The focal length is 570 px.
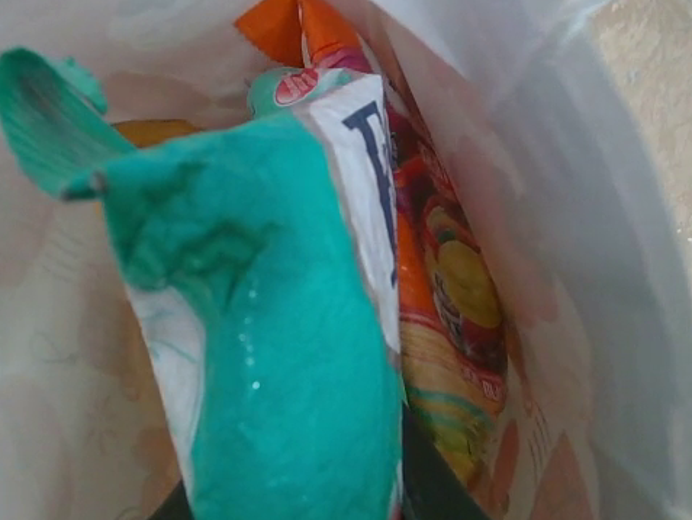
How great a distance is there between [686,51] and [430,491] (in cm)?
33.6

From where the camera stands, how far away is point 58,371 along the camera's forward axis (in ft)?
0.694

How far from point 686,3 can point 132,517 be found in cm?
37.9

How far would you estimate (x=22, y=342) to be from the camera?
0.638ft

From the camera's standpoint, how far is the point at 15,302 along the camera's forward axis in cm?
18.9

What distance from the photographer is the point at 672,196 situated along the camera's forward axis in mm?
316

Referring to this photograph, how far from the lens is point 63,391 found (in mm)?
212

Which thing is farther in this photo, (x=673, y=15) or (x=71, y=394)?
(x=673, y=15)

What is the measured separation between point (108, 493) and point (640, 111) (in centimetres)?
32.6

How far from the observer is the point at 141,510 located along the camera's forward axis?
0.235 meters

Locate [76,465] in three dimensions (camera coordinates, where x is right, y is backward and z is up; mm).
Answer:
(-101, -210, -77)

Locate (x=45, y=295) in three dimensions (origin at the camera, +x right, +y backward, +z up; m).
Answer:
(-0.112, -0.205, -0.013)

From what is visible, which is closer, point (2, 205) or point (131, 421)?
point (2, 205)

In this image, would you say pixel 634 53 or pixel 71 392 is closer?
pixel 71 392

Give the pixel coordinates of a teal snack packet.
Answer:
(272, 369)

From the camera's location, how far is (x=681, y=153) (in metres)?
0.315

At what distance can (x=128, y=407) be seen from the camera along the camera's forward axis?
0.246 m

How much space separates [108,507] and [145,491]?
2.3 cm
